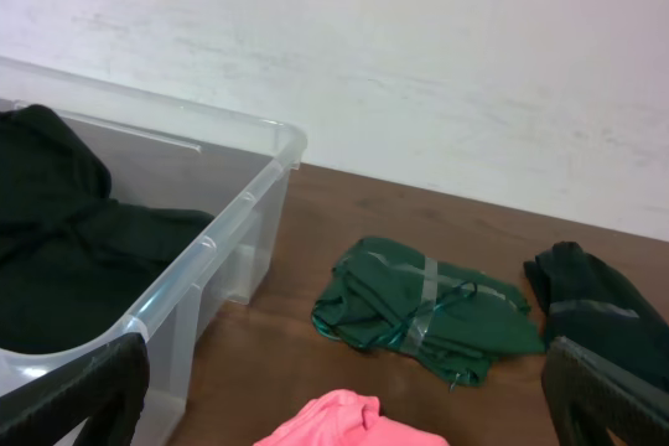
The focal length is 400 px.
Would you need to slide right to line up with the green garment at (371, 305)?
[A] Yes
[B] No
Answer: A
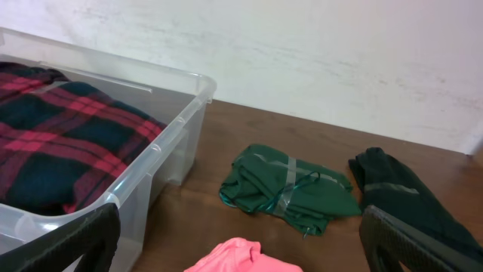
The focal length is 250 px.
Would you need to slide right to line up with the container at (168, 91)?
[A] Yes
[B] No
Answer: B
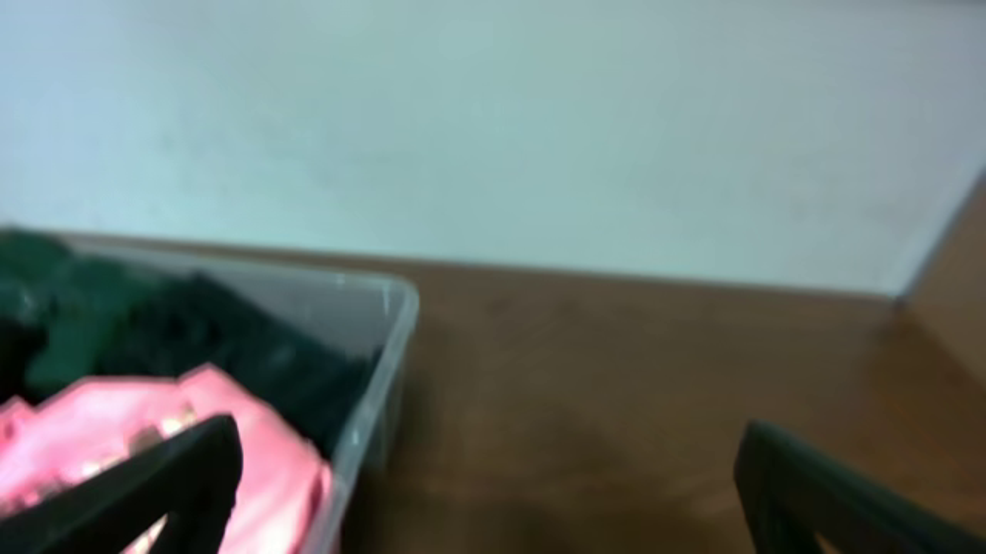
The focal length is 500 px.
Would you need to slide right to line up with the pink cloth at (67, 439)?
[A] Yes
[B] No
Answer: B
